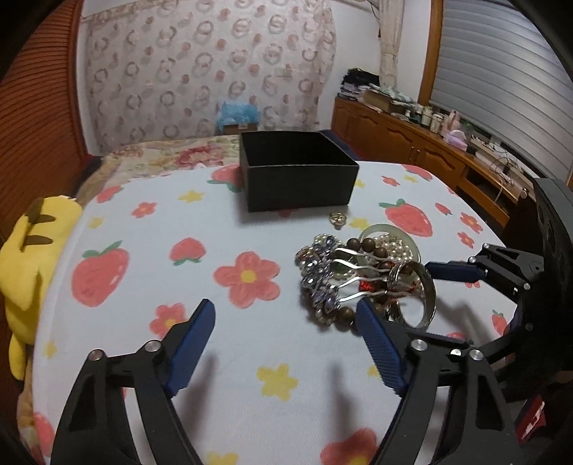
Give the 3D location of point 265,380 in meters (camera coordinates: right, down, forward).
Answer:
(-0.013, 0.090, 0.124)

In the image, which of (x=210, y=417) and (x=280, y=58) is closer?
(x=210, y=417)

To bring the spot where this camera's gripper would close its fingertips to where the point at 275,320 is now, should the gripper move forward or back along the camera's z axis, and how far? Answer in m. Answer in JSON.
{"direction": "forward", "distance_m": 0.027}

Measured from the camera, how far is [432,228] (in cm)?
26.3

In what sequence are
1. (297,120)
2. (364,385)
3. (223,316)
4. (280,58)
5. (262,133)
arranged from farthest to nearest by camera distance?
(297,120), (280,58), (262,133), (223,316), (364,385)

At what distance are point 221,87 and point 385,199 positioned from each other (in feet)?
6.394

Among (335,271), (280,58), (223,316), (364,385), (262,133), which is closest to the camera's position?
(364,385)

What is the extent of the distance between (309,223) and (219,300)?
128 millimetres

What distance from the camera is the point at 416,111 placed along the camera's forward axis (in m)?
1.370

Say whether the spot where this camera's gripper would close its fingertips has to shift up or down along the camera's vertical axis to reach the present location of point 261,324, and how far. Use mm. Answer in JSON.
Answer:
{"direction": "down", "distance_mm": 25}

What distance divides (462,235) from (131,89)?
2.269m

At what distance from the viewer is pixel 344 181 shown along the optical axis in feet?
0.799

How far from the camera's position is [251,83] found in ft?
5.238

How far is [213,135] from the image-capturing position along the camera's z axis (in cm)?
182.7

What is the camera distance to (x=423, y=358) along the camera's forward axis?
59 millimetres

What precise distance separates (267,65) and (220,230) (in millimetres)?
2045

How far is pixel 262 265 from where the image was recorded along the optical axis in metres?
0.193

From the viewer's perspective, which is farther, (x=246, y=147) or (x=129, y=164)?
(x=129, y=164)

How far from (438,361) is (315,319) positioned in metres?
0.111

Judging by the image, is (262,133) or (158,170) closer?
(262,133)

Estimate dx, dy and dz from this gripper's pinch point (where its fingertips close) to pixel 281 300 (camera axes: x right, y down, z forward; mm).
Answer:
(-4, 10, 40)

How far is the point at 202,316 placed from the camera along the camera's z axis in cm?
9.4

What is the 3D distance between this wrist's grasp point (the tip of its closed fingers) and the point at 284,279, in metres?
0.054

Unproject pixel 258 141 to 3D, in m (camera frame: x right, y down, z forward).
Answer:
(-0.042, -0.152, 0.301)

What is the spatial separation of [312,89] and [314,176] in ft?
6.834

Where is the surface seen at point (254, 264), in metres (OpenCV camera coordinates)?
(-0.028, 0.018, 0.194)

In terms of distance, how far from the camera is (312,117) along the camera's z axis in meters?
1.949
